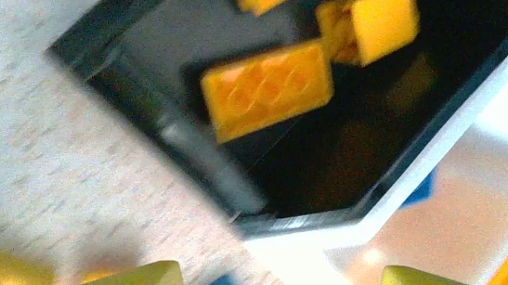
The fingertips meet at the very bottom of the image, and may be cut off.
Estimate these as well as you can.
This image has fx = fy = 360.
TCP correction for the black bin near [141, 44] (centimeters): 6.4 to the left, 4.1 up
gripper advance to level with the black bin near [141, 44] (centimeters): 10.0
